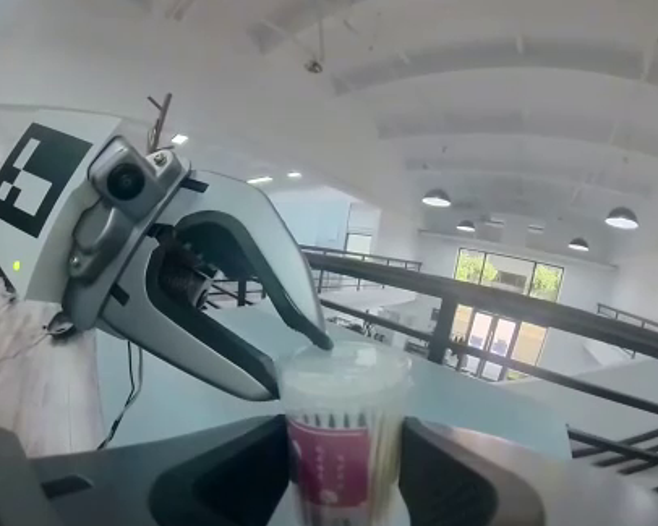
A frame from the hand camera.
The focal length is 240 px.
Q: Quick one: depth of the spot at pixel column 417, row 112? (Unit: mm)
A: 3971 millimetres
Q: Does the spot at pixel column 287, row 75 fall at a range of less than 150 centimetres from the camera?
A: No
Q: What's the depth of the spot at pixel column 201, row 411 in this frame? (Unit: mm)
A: 397 millimetres
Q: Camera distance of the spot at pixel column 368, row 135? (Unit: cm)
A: 480 centimetres
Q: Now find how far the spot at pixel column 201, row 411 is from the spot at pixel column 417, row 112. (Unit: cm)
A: 502 centimetres
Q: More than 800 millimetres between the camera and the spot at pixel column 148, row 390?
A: No
